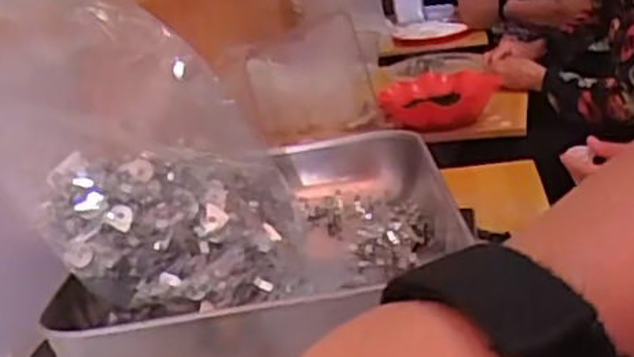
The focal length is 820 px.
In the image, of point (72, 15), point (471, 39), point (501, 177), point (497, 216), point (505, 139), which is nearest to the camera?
point (72, 15)

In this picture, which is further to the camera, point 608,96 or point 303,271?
point 608,96

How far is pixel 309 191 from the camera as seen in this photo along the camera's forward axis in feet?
1.885

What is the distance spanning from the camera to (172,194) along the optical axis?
38.8cm

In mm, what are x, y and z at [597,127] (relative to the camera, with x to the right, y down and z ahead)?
(570, -104, 1617)

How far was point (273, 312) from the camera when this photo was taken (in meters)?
0.352

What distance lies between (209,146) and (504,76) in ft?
4.394

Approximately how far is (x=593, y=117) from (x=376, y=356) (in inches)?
60.83

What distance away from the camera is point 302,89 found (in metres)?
1.833

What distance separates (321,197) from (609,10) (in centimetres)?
141.3

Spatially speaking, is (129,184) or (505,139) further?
(505,139)

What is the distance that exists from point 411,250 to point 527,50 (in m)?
1.480

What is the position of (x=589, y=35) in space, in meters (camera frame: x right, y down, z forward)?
(0.660, -0.347, 1.923)

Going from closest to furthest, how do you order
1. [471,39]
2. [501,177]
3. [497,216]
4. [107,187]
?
[107,187] → [497,216] → [501,177] → [471,39]

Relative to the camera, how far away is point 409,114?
1519 mm

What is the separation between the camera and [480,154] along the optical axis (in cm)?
157.1

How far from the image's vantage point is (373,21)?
2503mm

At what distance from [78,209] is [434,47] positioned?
6.257 feet

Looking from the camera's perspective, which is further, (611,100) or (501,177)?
(611,100)

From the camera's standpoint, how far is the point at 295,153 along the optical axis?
0.579 meters

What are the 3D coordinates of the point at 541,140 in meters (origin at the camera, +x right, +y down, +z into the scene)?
(0.448, -0.075, 1.601)

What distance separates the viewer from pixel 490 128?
151.4 centimetres

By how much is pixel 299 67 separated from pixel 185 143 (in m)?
1.320
